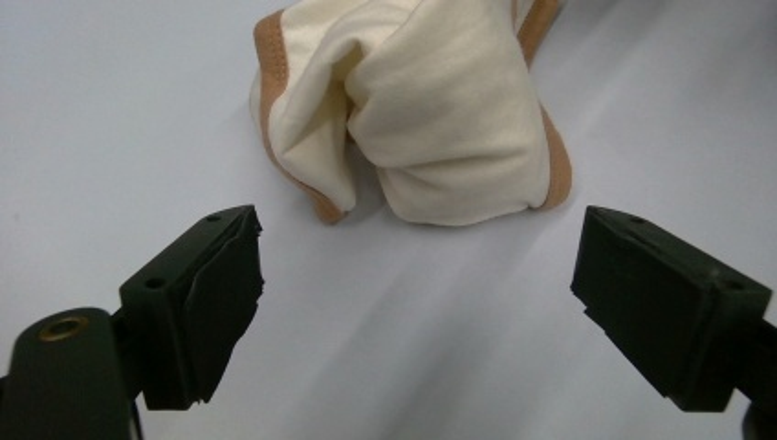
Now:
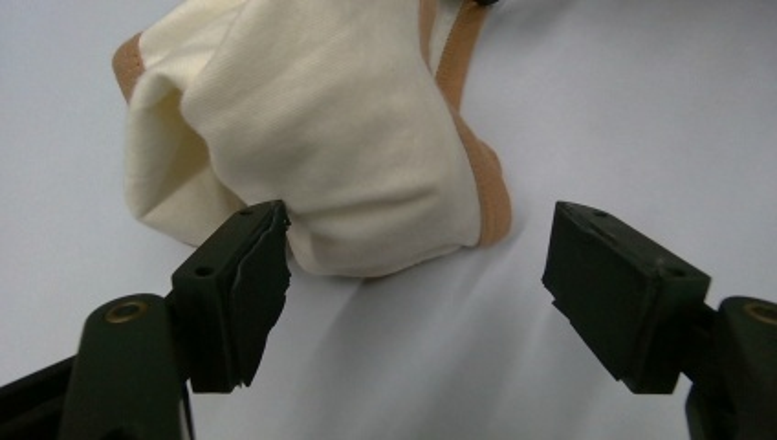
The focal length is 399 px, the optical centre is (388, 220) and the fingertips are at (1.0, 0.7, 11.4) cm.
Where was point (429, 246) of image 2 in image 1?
[508, 201]
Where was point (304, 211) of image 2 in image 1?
[425, 161]
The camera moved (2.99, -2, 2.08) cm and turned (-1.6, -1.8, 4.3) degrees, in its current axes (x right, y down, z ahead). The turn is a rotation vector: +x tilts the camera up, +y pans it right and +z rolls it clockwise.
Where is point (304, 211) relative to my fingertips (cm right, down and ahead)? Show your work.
Match in image 1: (425, 161)
Lens distortion: small
With the camera's turn undone = (425, 161) rotated by (1.6, 1.8, -4.3) degrees = (433, 146)
Disparity in x = 433 − 304 = 129 px
Pixels from centre = 433 − 388 = 45 px
Depth = (focal length × move right − pixels from centre × move ahead) / disparity = (399 × 2.99 − 45 × 2.08) / 129 = (1193.01 − 93.6) / 129 = 1099.41 / 129 = 8.5 cm
Right of the camera = (x − centre x) × depth / focal length = (304 − 388) × 8.5 / 399 = -1.8 cm
Down from the camera = (y − centre y) × depth / focal length = (211 − 220) × 8.5 / 399 = -0.2 cm
From the fingertips = (right, down, depth) − fingertips = (-1.8, -0.2, 8.5) − (1.0, 0.7, 11.4) = (-2.8, -0.9, -2.9) cm
Would closing now pinch that exact spot? maybe
